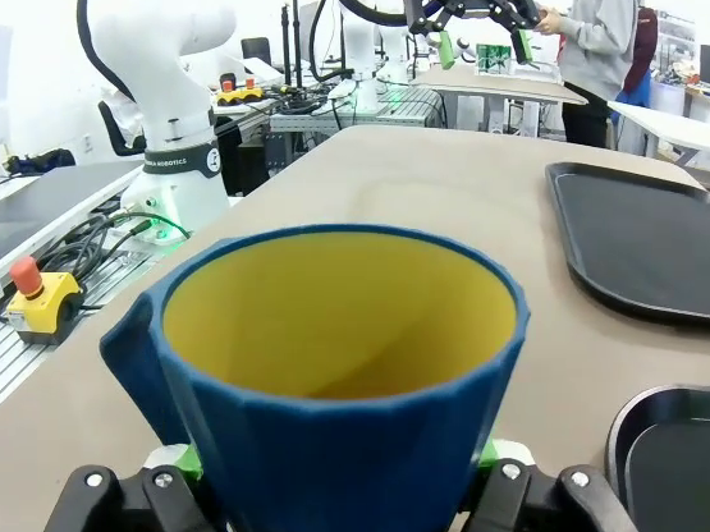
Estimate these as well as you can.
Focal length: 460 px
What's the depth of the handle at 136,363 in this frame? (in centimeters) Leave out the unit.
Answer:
11.3
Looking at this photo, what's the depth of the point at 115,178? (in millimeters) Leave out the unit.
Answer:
873
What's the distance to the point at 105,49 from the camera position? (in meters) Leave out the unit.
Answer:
0.529
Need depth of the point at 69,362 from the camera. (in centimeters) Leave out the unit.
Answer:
25.4
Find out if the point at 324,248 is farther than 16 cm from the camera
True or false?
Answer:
false
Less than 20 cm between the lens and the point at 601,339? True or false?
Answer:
false
